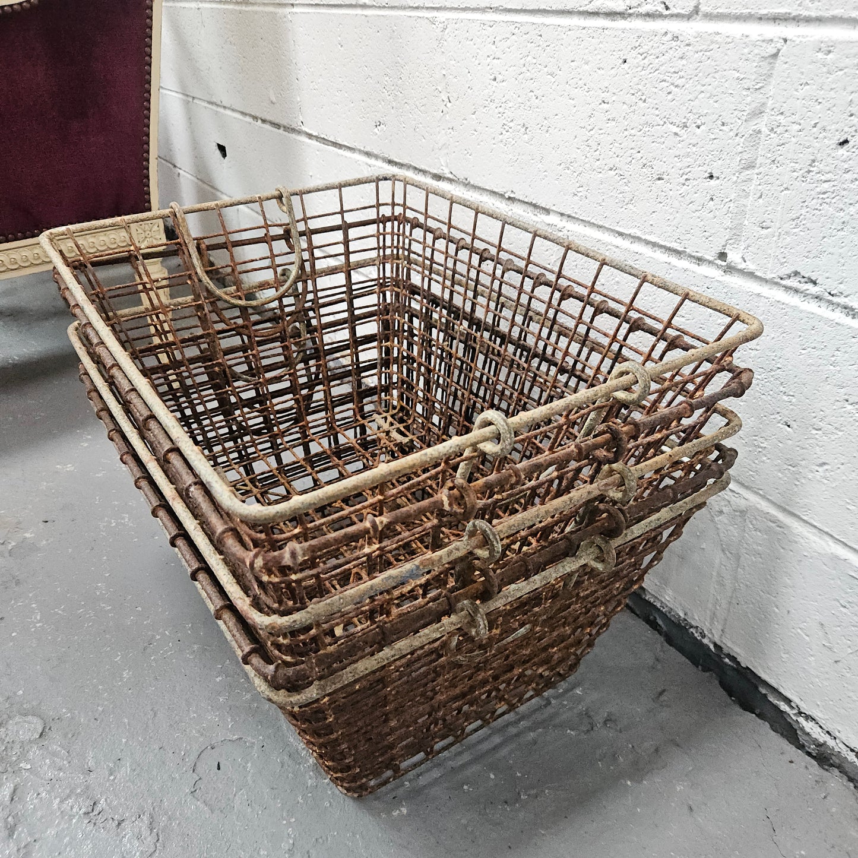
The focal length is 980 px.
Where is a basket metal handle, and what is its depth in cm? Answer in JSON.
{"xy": [208, 281], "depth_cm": 89.1}
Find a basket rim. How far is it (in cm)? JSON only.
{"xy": [420, 456], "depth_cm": 56.2}
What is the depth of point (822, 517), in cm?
77.2
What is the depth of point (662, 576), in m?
0.93
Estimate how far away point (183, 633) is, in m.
0.94
